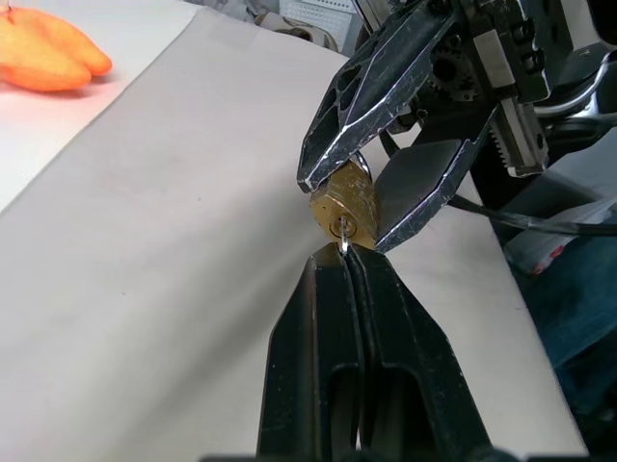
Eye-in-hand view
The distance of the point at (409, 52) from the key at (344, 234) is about 5.3 cm.
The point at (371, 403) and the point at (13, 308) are 19.5 cm apart.
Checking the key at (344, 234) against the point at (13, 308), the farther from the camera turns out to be the point at (13, 308).
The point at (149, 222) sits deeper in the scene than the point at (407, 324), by 18.3 cm.
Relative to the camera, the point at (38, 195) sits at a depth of 23.5 cm.
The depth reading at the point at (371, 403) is 6.3 cm.
